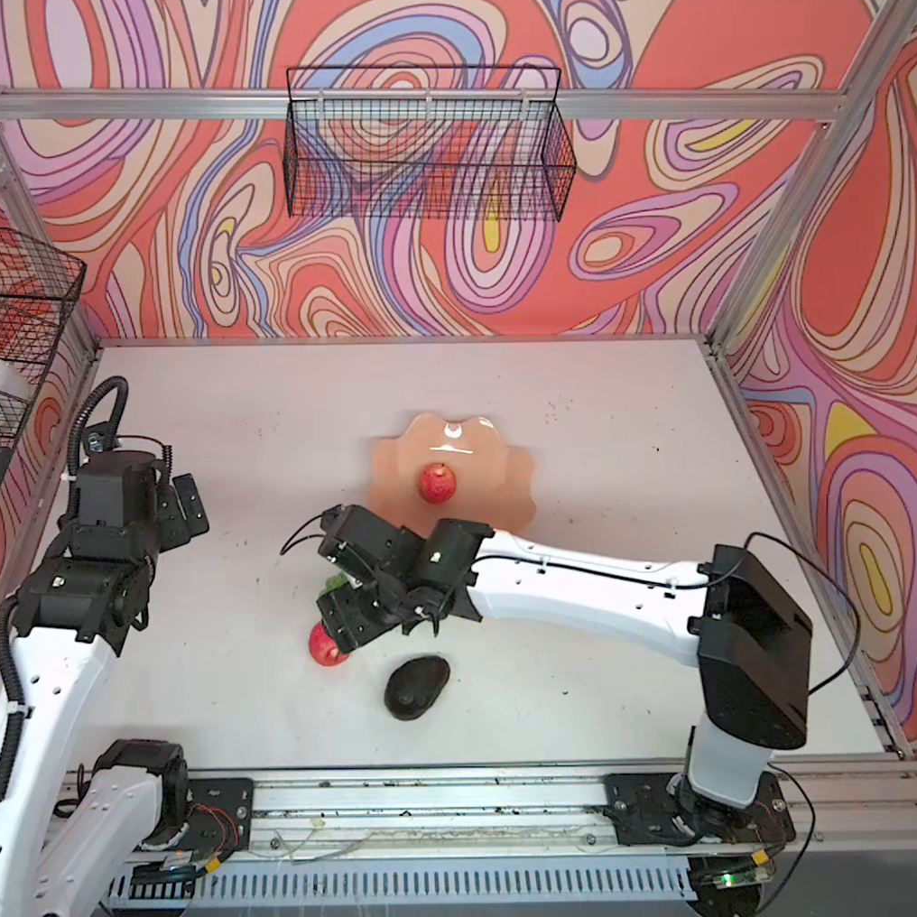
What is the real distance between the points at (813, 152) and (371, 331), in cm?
76.0
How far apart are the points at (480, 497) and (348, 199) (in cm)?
51.5
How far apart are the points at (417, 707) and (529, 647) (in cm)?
18.3
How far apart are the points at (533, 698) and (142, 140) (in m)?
0.949
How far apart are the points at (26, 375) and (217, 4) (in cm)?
52.7
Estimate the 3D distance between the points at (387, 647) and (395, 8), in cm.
83.7
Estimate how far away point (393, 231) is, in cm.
111.3
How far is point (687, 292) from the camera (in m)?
1.220
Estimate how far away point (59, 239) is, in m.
1.100
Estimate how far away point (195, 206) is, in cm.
106.2
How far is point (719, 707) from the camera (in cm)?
47.4
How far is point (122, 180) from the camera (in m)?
1.023
